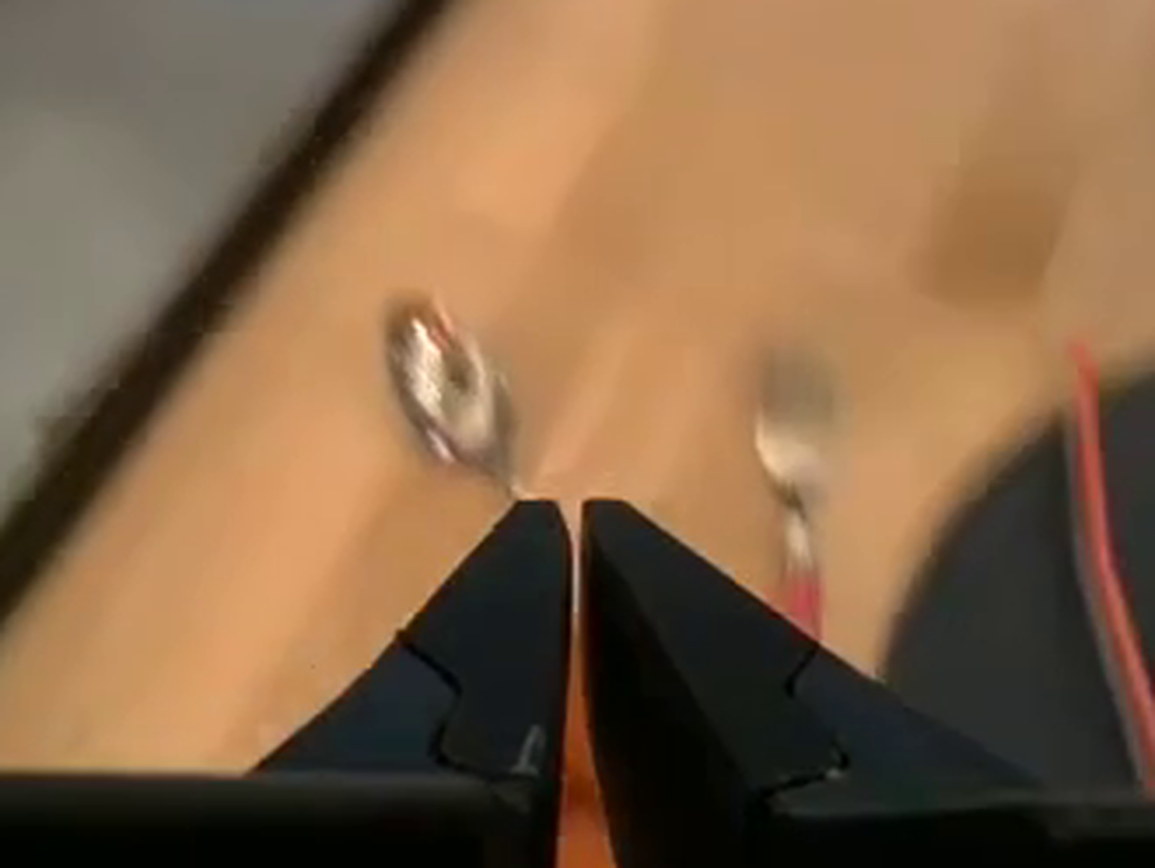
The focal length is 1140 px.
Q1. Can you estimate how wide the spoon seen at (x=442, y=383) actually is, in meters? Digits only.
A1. 0.038

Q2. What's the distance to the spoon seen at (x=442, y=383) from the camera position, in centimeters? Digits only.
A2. 44.6

